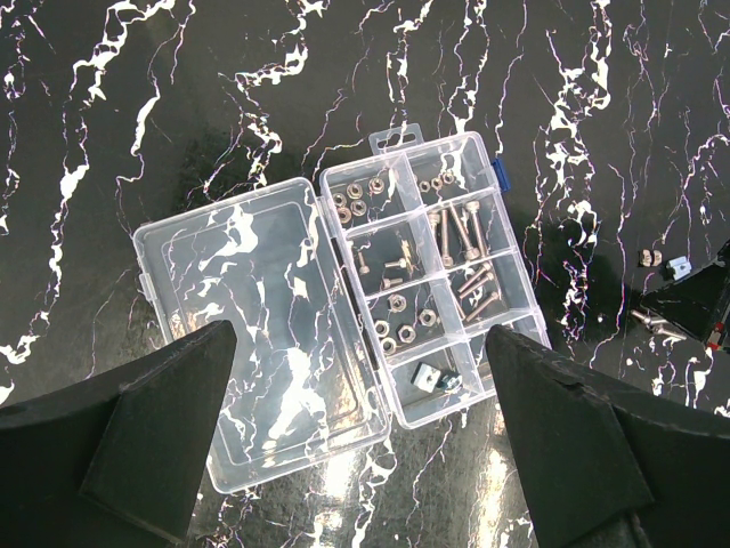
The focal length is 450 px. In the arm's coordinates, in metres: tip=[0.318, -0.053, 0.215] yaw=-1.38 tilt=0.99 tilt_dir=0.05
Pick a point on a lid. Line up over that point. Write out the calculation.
Lid: pixel (246, 259)
Going straight down, the gripper lands at: (308, 329)
Gap right in the picture ~ -0.049 m
Gap up in the picture ~ 0.052 m
Picture right, in the arm's axes = (cos(yaw), sin(yaw)) = (cos(-1.38), sin(-1.38)) = (0.190, -0.982)
Picture up, in the arm's axes = (-sin(yaw), cos(yaw)) = (0.982, 0.190)
Move = gap right * picture right + gap up * picture up = -0.049 * (0.190, -0.982) + 0.052 * (0.982, 0.190) = (0.042, 0.058) m
Goal = tip + move = (0.318, -0.053) + (0.042, 0.058) = (0.360, 0.005) m
Distance to move = sqrt(0.042**2 + 0.058**2) = 0.072 m
Lined up already (within 0.02 m)? 0.072 >= 0.02, so no
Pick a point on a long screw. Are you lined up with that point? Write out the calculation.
Long screw: pixel (472, 254)
Going straight down, the gripper lands at: (308, 329)
Gap right in the picture ~ 0.133 m
Gap up in the picture ~ 0.063 m
Picture right, in the arm's axes = (cos(yaw), sin(yaw)) = (cos(-1.38), sin(-1.38)) = (0.190, -0.982)
Picture up, in the arm's axes = (-sin(yaw), cos(yaw)) = (0.982, 0.190)
Move = gap right * picture right + gap up * picture up = 0.133 * (0.190, -0.982) + 0.063 * (0.982, 0.190) = (0.087, -0.119) m
Goal = tip + move = (0.318, -0.053) + (0.087, -0.119) = (0.405, -0.172) m
Distance to move = sqrt(0.087**2 + (-0.119)**2) = 0.147 m
Lined up (within 0.02 m)? 0.147 >= 0.02, so no
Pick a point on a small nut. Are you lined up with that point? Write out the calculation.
Small nut: pixel (406, 333)
Going straight down, the gripper lands at: (308, 329)
Gap right in the picture ~ 0.079 m
Gap up in the picture ~ -0.003 m
Picture right, in the arm's axes = (cos(yaw), sin(yaw)) = (cos(-1.38), sin(-1.38)) = (0.190, -0.982)
Picture up, in the arm's axes = (-sin(yaw), cos(yaw)) = (0.982, 0.190)
Move = gap right * picture right + gap up * picture up = 0.079 * (0.190, -0.982) + (-0.003) * (0.982, 0.190) = (0.012, -0.078) m
Goal = tip + move = (0.318, -0.053) + (0.012, -0.078) = (0.330, -0.131) m
Distance to move = sqrt(0.012**2 + (-0.078)**2) = 0.079 m
Lined up (within 0.02 m)? 0.079 >= 0.02, so no
